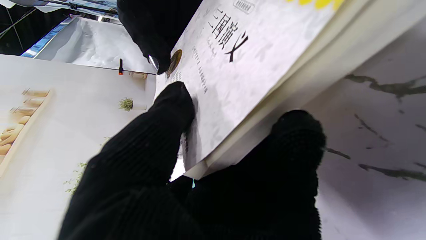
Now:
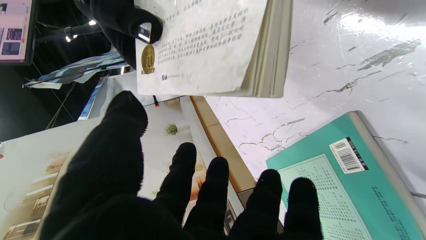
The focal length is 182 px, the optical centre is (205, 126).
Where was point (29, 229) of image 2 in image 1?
out of view
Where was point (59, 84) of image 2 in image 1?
[12, 3]
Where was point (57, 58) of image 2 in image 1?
out of view
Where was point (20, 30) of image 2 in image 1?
out of view
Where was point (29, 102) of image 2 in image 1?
out of view
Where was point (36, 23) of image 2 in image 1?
out of view
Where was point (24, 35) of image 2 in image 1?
out of view
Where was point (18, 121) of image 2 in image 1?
out of view
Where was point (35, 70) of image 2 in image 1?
out of view
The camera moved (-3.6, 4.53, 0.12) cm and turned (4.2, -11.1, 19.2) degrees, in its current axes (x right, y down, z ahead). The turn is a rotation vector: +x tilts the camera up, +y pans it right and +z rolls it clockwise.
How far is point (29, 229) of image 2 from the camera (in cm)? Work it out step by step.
Match in image 1: out of view, so can't triangulate
Depth: about 62.2 cm
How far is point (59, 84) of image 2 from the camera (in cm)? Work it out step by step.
Match in image 1: (12, 3)
Lens distortion: too large to triangulate
Depth: about 144.9 cm
